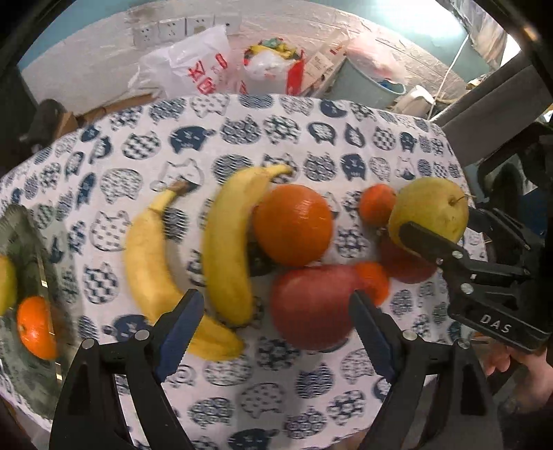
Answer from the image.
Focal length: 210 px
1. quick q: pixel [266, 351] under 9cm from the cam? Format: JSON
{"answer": false}
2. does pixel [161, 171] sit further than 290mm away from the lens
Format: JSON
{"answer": false}
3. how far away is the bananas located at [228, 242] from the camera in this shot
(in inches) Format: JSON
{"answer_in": 6.1}
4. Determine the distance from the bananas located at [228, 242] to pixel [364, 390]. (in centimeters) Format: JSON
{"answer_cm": 20.2}
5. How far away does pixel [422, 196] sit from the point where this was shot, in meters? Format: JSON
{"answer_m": 0.116}
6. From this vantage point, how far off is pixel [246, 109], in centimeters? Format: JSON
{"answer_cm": 20.2}
